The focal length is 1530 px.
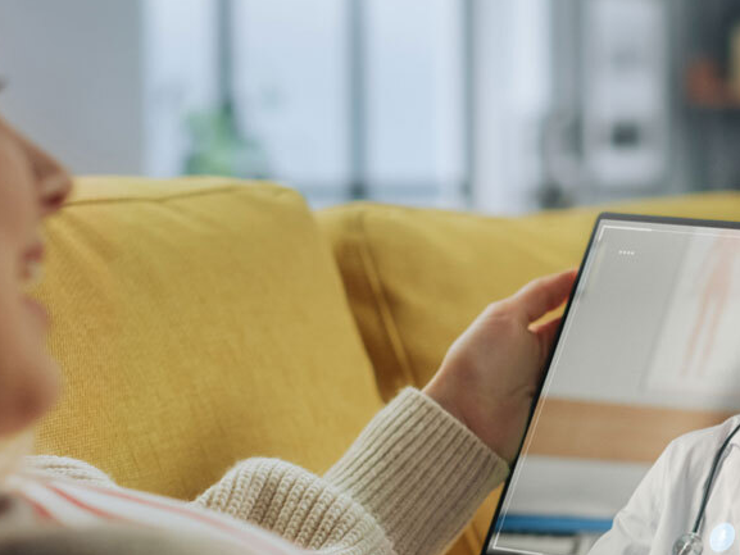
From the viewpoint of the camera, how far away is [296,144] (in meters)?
4.32

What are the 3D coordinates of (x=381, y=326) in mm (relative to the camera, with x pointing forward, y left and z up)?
(1428, -11, -45)

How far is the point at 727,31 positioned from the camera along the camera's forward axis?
5.03 metres

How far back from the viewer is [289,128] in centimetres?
430

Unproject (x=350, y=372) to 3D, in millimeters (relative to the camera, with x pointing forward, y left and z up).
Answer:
(1331, 16, -82)

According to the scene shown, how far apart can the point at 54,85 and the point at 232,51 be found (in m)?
0.84

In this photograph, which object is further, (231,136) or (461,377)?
(231,136)

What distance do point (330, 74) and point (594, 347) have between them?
3.43 m

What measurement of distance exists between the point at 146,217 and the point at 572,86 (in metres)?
3.69

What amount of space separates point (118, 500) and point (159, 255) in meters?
0.43

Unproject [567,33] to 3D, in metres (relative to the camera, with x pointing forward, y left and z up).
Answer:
(4.81, -0.62, 0.77)

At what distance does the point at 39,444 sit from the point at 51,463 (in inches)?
3.5

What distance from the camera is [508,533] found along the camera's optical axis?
1.02 metres

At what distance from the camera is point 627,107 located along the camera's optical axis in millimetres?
4895

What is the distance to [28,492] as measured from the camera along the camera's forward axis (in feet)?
2.59

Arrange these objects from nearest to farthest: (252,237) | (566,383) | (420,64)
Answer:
(566,383)
(252,237)
(420,64)

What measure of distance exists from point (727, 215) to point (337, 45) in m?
2.94

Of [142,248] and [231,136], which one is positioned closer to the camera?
[142,248]

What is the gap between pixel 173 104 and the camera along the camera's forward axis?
3.99 metres

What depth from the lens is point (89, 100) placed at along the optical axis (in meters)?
3.49

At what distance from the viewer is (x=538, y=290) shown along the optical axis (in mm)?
1127

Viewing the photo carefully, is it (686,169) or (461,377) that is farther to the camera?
(686,169)

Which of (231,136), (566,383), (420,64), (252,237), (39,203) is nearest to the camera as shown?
(39,203)
